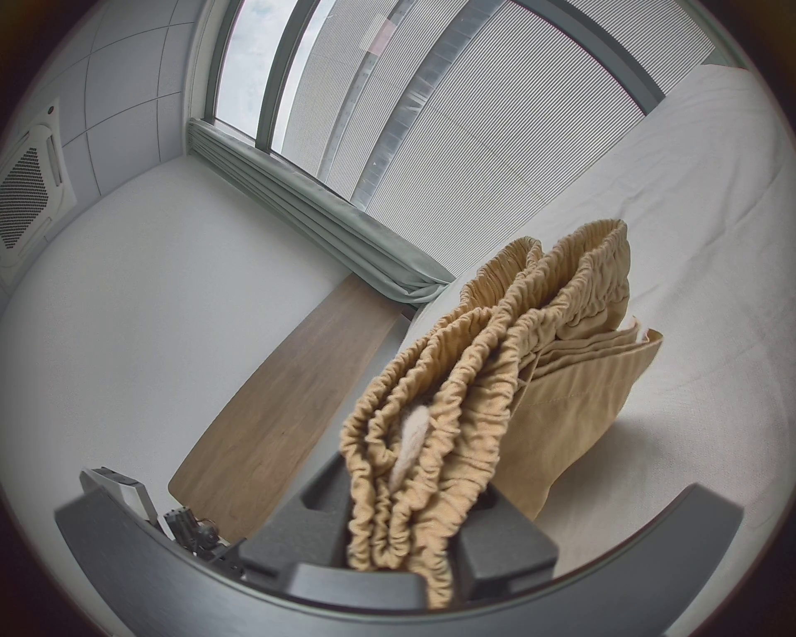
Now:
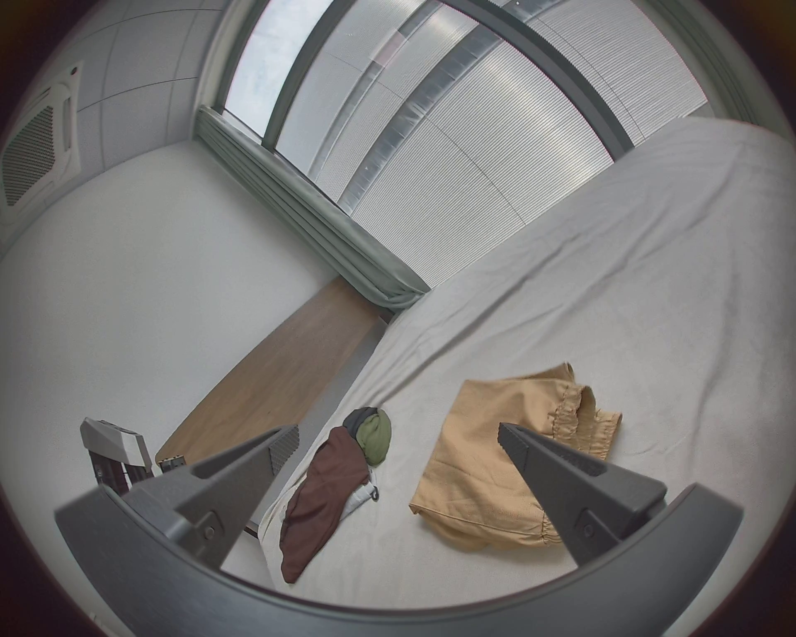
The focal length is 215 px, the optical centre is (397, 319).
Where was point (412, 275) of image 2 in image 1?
[433, 264]
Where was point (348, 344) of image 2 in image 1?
[368, 348]
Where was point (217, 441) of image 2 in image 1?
[229, 466]
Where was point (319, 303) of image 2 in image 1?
[332, 306]
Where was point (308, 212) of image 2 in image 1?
[311, 208]
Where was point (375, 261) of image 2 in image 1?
[390, 253]
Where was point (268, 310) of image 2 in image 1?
[277, 319]
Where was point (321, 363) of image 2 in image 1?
[338, 372]
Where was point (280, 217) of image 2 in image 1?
[284, 218]
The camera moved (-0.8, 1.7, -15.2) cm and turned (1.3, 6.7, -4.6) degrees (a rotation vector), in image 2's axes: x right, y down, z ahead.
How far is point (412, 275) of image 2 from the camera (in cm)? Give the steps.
In image 1: (433, 264)
Lens distortion: small
Corrected for the turn = (433, 264) rotated by (-1.3, -6.7, 4.6) degrees = (411, 272)
Parallax in y = 272 − 275 = -3 px, too small to triangulate
Estimated depth ≈ 133.9 cm
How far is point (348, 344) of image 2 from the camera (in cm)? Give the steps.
In image 1: (368, 348)
Lens distortion: small
Corrected for the turn = (368, 348) rotated by (-1.3, -6.7, 4.6) degrees = (339, 350)
Parallax in x = 339 − 348 = -9 px, too small to triangulate
Estimated depth ≈ 122.2 cm
